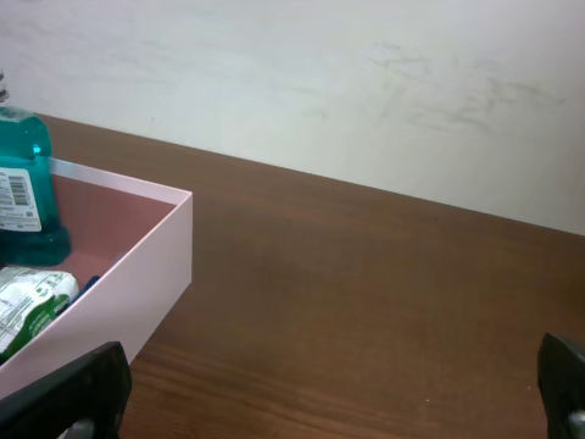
What depth would a depth sensor at the camera report for point <11, 57>? Reply in plain English.
Approximately 643 mm.
What is the depth separation between point <255, 278> and point <110, 139>, the farther of the two? Reply in plain English.
Just about 240 mm.
Compare point <365, 172> with point <249, 312>: which one is closer to the camera? Reply in plain English.
Point <249, 312>, I think.
